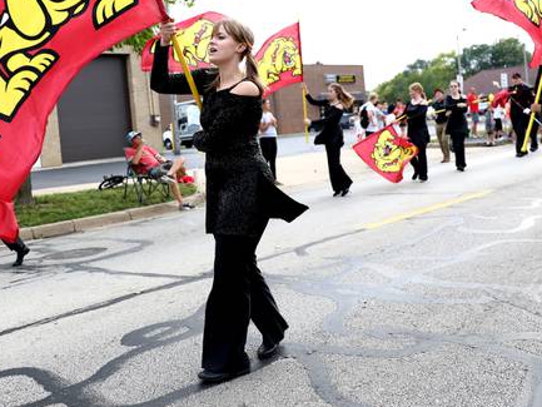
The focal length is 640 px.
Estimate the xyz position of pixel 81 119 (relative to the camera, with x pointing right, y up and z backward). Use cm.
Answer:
(-862, 381, -2822)

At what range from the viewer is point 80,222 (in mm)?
10138

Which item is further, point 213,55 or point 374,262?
point 374,262

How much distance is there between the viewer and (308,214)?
967 centimetres

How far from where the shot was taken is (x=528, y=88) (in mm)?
12866

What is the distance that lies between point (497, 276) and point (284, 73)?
8402mm

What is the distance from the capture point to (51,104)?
3591 millimetres

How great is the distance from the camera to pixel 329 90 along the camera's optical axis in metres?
11.9

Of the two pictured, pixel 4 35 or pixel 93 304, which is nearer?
pixel 4 35

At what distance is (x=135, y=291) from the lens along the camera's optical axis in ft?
18.3

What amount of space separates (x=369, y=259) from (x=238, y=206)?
3154 mm

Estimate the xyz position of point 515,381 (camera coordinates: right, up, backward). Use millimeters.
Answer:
(1221, -890, -3458)

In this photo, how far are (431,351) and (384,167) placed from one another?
31.0 feet

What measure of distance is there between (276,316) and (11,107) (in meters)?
1.98

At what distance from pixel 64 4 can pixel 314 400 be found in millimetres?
2642

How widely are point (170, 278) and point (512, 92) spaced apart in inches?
384

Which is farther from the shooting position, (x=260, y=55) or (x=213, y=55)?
(x=260, y=55)

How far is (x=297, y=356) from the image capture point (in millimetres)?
3867

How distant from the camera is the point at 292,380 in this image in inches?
139

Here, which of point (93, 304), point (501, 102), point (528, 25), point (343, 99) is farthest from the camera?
point (501, 102)

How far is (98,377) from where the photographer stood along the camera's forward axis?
3624mm

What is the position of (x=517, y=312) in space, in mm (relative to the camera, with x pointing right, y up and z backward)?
(1648, -724, -4579)

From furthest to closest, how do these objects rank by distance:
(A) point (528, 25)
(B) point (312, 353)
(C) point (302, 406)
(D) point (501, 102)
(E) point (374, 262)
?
(D) point (501, 102) → (A) point (528, 25) → (E) point (374, 262) → (B) point (312, 353) → (C) point (302, 406)
